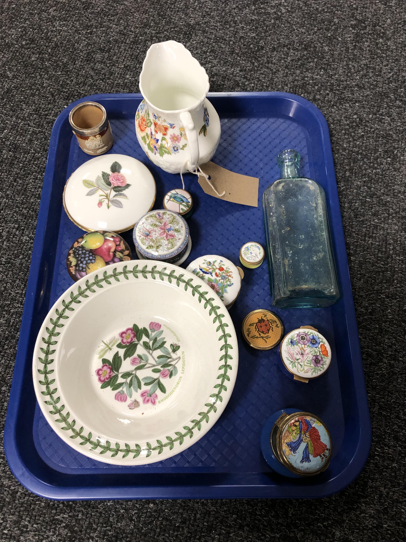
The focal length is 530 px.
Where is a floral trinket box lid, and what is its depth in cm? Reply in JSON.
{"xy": [109, 193], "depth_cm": 49.3}
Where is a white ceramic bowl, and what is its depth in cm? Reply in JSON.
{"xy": [99, 362], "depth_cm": 45.8}
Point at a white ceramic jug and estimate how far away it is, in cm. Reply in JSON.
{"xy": [175, 109], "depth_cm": 49.9}
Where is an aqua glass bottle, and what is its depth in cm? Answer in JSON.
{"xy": [298, 239], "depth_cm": 49.0}
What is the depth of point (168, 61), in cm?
46.4
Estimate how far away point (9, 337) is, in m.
0.551
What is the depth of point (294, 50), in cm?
67.0
